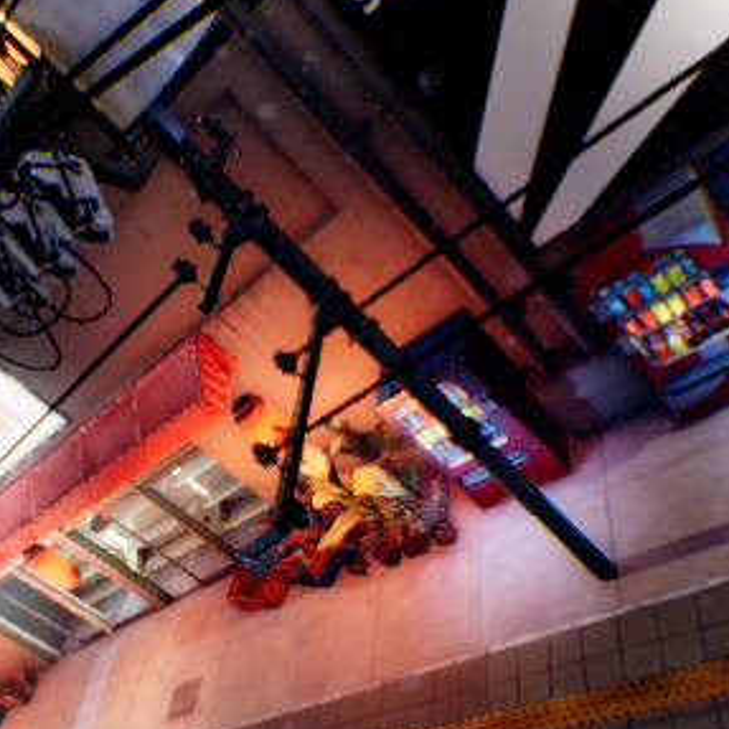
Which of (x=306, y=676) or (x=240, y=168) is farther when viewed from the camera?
(x=306, y=676)

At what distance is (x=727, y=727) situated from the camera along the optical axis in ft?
21.8

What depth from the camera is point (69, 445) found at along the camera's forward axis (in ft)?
35.8

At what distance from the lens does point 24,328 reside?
10.4m

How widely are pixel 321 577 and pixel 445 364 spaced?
3.85 m

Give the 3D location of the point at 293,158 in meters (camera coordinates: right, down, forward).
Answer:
(-0.78, -1.92, 8.58)

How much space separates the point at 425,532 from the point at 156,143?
6439 mm

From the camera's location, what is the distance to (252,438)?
392 inches

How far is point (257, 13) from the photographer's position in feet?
25.6

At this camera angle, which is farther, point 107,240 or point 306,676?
point 306,676

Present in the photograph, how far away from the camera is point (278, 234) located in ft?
20.7

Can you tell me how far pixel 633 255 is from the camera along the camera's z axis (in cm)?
809

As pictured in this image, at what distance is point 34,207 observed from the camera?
14.2ft

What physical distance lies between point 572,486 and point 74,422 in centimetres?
672

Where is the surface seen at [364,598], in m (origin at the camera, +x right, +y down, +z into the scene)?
(0.00, 3.10, 10.52)

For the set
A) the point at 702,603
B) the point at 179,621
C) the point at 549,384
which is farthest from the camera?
the point at 179,621

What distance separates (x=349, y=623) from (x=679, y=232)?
18.7ft

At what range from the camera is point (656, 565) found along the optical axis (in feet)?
26.8

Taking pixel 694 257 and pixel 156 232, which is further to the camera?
pixel 156 232

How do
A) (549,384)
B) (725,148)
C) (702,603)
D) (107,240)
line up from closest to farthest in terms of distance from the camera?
(107,240) < (702,603) < (725,148) < (549,384)

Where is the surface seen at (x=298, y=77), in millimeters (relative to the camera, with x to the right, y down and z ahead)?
(-662, -2396, 7785)

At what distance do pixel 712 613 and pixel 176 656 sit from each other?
832cm

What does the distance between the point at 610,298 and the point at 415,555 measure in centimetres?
387
